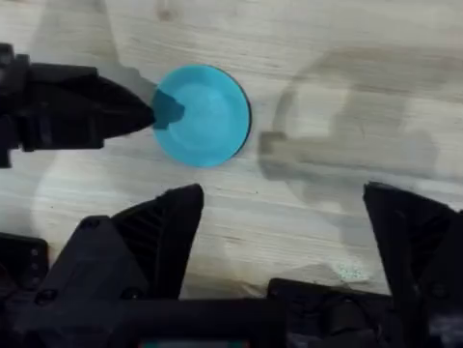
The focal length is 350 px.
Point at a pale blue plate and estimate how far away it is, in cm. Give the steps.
Location: (201, 104)
Edge pixels: (201, 65), (201, 166)
Size in pixels = 166 - 65 = 101 px
Physical size ≈ 11.5 cm
Depth = focal length · physical size / size in pixels = 350 · 11.5 / 101 = 39.9 cm
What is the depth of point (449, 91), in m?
0.38
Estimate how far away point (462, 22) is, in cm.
36.3
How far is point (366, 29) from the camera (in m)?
0.37
